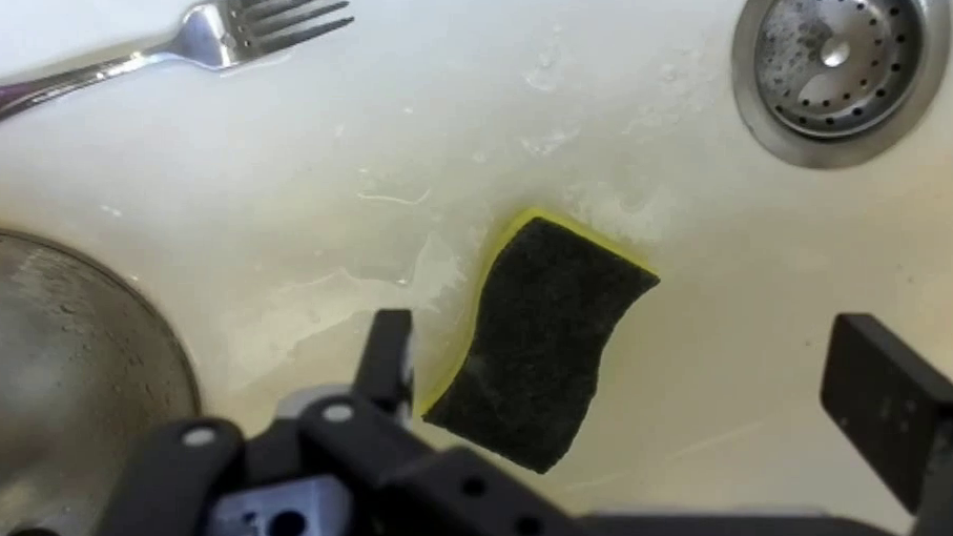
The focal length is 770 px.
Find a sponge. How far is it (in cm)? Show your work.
Pixel: (563, 285)
Edge pixels: (475, 310), (598, 367)
Size in the image = √((598 − 475)² + (367 − 310)²) = 136 px
Physical size ≈ 6.8 cm
Distance from the camera = focal length × physical size ÷ size in the image = 770 × 6.8 ÷ 136 = 38.5 cm
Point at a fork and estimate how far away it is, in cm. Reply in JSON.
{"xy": [232, 33], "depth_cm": 32.3}
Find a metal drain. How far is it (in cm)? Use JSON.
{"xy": [844, 22], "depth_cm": 36.6}
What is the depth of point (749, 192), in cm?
37.9
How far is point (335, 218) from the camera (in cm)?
35.6
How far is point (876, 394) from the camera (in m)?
0.139
